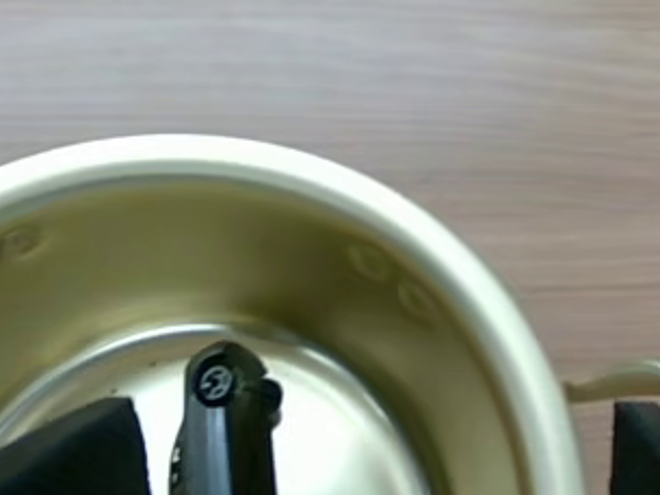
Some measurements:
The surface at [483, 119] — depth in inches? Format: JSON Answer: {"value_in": 11.6}
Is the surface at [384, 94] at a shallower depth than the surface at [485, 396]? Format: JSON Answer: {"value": false}
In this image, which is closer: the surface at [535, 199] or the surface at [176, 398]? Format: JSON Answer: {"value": "surface at [176, 398]"}
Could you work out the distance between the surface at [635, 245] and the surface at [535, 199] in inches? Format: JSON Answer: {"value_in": 1.5}
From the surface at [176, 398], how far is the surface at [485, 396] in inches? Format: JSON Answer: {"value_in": 3.7}
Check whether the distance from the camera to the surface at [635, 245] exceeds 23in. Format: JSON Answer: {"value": false}
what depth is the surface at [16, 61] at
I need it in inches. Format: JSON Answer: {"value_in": 11.7}
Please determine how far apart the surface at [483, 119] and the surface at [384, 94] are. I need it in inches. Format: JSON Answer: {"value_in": 1.4}
